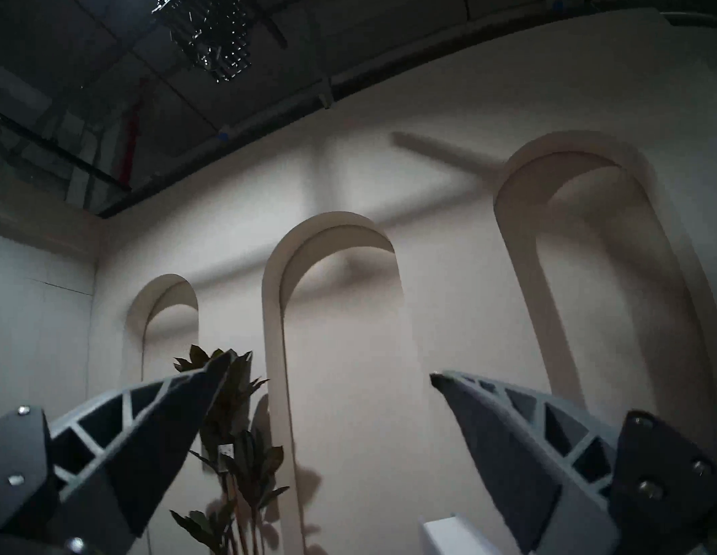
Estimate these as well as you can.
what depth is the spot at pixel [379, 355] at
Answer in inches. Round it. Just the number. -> 67
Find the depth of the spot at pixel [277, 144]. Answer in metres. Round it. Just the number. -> 2.17
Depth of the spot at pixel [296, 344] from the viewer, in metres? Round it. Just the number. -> 1.89
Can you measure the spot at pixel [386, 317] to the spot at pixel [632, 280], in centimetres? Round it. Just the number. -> 119
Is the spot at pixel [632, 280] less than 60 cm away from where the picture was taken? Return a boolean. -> False
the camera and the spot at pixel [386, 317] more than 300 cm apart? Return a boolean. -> False
